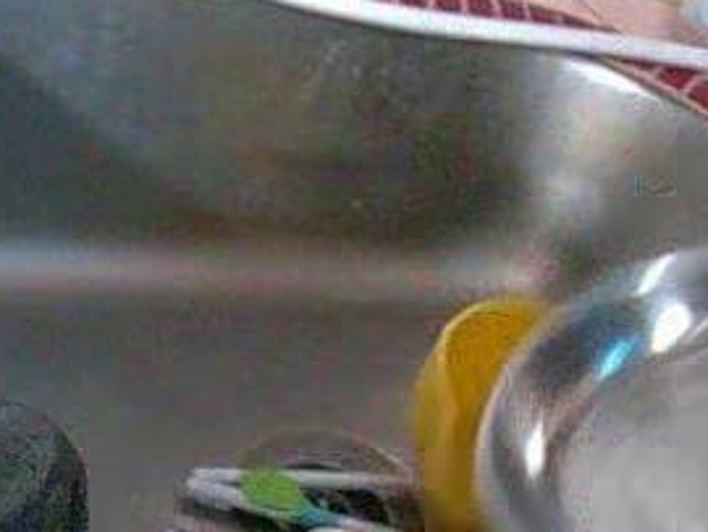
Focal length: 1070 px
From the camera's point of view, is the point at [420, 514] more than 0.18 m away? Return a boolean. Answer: True
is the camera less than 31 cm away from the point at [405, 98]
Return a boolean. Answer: False
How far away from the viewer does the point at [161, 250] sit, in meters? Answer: 0.483 m.
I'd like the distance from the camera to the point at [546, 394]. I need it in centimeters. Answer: 37.4 cm.
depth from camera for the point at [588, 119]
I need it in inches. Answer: 20.9 in.
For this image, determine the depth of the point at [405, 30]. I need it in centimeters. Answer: 47.8 cm.
